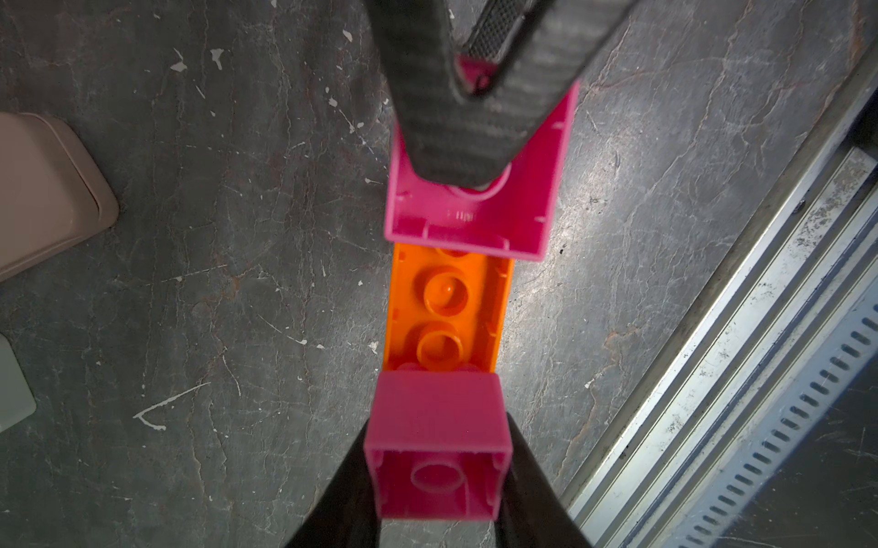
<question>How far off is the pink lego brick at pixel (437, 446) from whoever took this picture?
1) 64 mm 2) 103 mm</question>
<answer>1</answer>
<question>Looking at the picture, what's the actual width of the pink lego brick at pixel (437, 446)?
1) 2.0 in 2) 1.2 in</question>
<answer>2</answer>
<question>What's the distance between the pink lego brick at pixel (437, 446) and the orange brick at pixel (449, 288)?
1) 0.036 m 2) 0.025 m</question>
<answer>1</answer>
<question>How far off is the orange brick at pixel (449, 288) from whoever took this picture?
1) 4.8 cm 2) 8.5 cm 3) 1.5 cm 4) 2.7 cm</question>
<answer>2</answer>
